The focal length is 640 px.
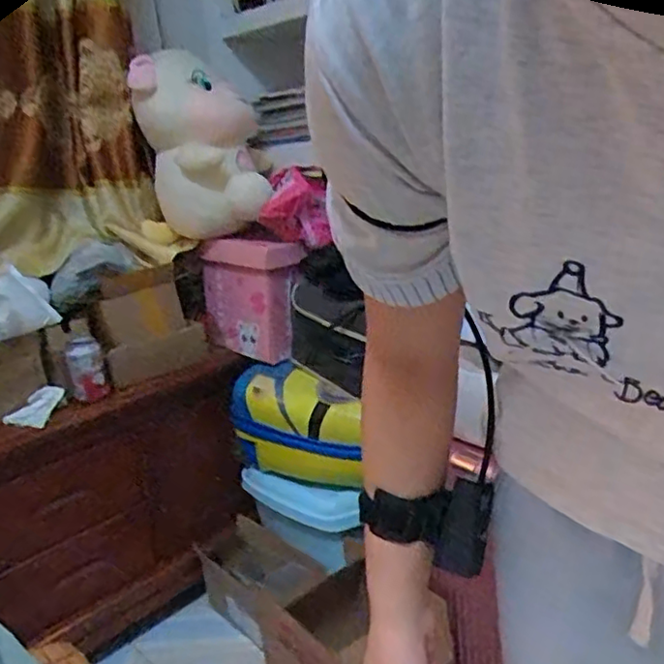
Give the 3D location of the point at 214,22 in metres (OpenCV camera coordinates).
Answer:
(-0.267, -0.702, 1.462)

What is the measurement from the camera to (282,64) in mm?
1577

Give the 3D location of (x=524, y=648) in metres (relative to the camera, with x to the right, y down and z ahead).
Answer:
(0.144, 0.236, 0.481)

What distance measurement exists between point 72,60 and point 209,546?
43.11 inches

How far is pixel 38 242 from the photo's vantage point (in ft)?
4.253

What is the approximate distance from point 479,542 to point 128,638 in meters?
1.208

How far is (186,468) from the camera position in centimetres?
143.9

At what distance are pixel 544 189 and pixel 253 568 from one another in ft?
4.269

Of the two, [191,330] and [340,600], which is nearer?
[340,600]

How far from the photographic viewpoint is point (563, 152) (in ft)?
0.730

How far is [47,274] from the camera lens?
126.7 cm

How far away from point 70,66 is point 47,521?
0.913 metres

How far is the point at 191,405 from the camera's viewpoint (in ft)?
4.682

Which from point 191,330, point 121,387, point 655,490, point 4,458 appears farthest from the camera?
point 191,330

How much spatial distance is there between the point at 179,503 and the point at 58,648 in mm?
730

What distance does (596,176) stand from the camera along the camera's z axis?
221 millimetres

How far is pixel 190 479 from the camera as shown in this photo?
1.450 m

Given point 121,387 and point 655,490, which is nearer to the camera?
point 655,490

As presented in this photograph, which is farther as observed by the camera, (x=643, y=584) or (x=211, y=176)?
(x=211, y=176)

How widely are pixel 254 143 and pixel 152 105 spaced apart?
0.789 ft

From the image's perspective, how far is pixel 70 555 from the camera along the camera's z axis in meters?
1.273

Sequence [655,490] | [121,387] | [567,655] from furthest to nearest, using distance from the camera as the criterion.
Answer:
[121,387]
[567,655]
[655,490]

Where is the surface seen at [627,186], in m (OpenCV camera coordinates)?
(0.099, -0.049, 0.216)
